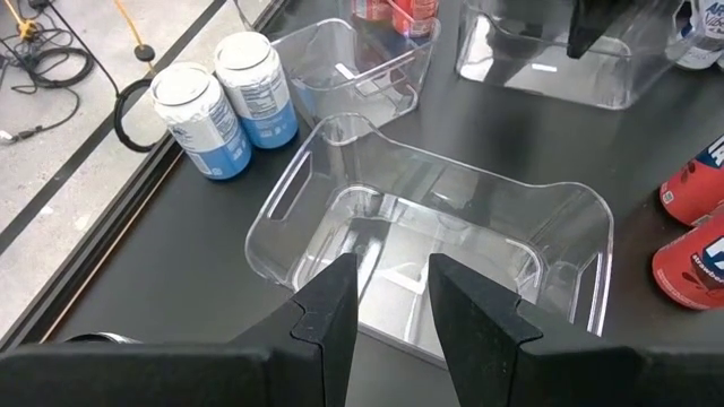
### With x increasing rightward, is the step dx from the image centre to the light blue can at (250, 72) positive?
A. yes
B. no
B.

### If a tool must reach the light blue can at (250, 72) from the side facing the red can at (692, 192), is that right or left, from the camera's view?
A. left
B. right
B.

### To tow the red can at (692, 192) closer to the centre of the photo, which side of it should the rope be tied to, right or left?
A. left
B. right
A.

